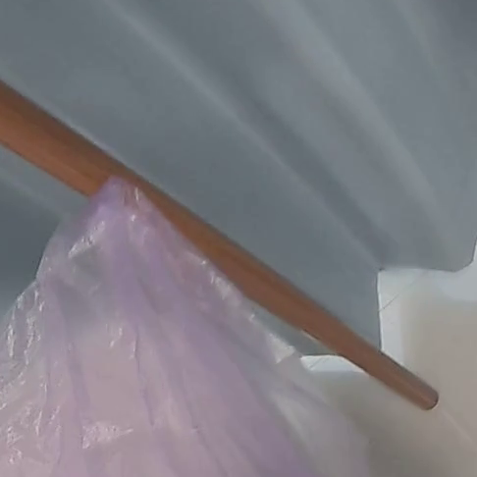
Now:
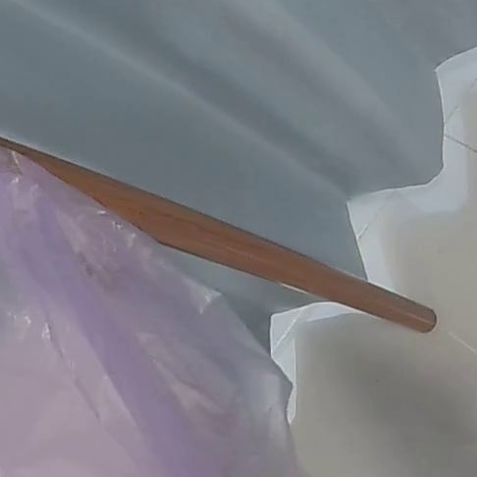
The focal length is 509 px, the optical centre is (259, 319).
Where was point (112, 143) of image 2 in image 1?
[192, 178]
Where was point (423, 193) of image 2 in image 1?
[450, 280]
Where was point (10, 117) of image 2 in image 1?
[111, 134]
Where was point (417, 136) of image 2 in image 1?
[457, 229]
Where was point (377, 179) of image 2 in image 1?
[411, 257]
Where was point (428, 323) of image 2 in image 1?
[429, 402]
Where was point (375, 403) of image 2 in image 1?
[363, 462]
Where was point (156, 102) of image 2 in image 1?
[237, 149]
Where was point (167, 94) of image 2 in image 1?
[248, 144]
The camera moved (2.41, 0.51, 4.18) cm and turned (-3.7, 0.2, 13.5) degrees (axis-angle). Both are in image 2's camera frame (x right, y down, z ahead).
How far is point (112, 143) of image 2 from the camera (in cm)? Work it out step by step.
Match in image 1: (192, 178)
Lens distortion: too large to triangulate
Estimated depth ≈ 36.5 cm
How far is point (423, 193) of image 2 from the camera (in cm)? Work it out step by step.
Match in image 1: (450, 280)
Lens distortion: too large to triangulate
Estimated depth ≈ 59.6 cm
